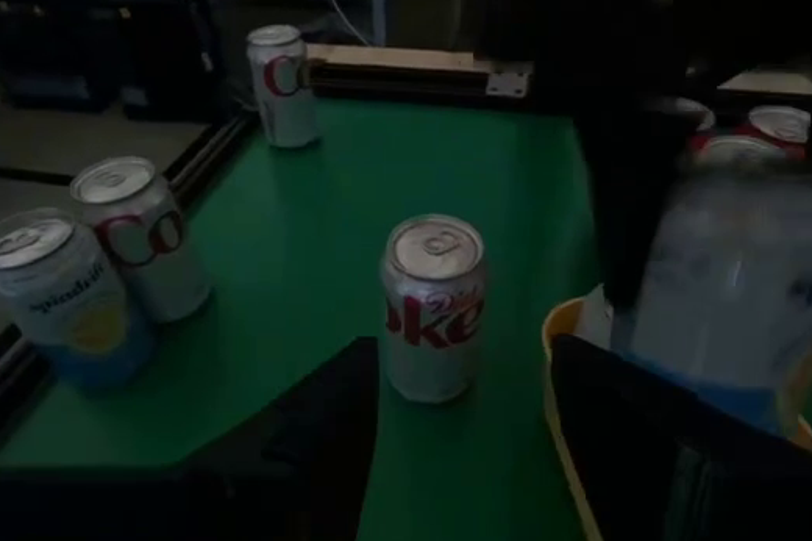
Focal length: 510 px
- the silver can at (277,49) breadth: 0.06 m.
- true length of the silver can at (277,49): 0.13 m.
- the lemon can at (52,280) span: 0.13 m.
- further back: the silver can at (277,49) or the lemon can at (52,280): The silver can.
